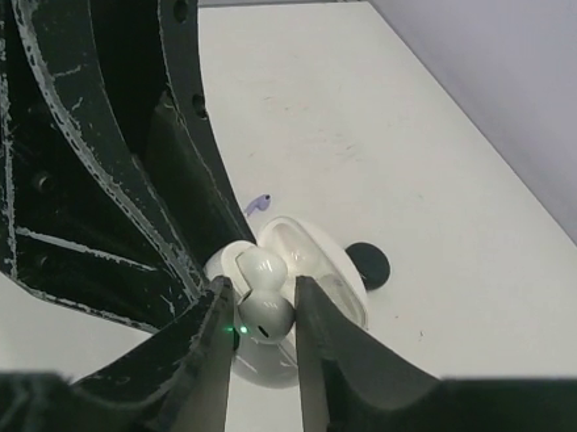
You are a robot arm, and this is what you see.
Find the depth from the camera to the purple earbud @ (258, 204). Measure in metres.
0.500 m
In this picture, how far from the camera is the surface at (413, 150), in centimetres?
64.1 cm
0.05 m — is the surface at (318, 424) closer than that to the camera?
nope
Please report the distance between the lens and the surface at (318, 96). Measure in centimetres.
63.8 cm
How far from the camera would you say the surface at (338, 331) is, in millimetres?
100 mm
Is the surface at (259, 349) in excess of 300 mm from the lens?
nope
